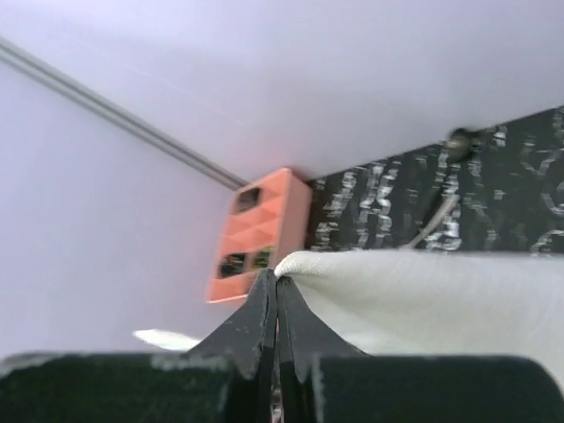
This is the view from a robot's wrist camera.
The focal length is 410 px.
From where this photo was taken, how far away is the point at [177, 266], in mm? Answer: about 962 millimeters
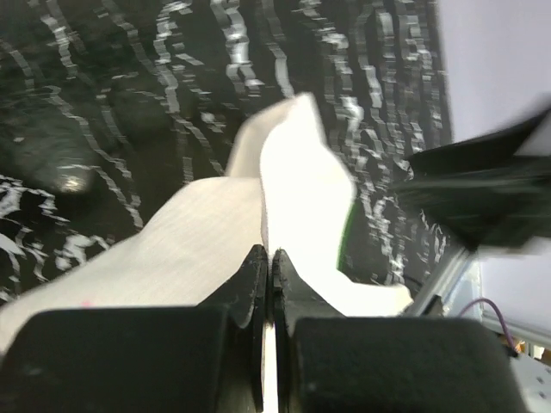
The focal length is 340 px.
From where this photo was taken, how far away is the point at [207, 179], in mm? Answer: about 277 millimeters
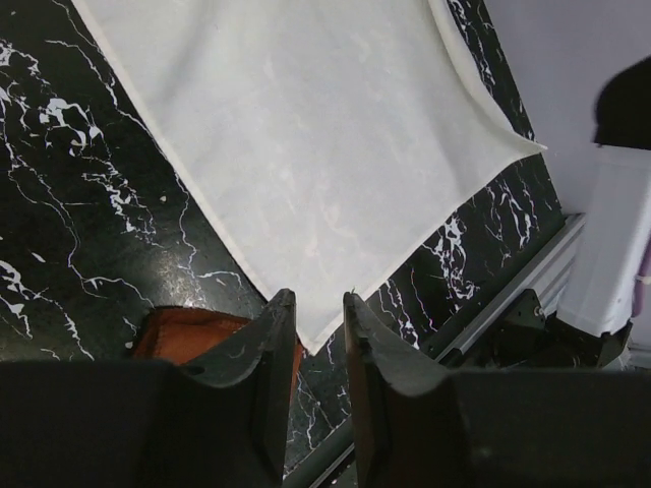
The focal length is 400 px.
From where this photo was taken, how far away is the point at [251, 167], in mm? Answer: about 385 millimeters
